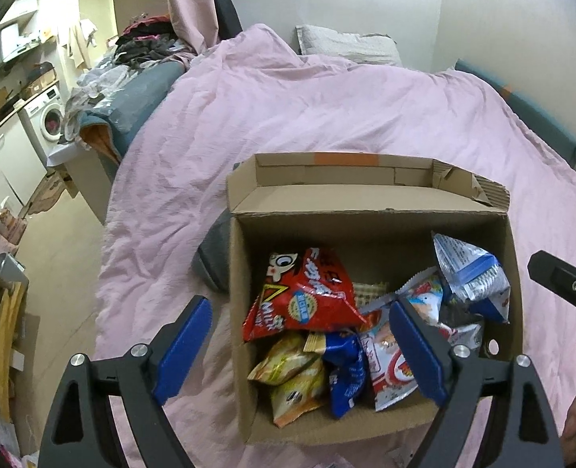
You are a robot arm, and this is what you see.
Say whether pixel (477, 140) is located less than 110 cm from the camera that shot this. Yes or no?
Yes
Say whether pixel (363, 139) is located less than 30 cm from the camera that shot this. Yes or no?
No
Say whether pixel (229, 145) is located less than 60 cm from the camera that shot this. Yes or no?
Yes
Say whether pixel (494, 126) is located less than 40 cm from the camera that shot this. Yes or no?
No
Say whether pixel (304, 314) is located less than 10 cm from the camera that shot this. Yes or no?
No
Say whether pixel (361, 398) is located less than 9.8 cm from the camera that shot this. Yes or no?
No
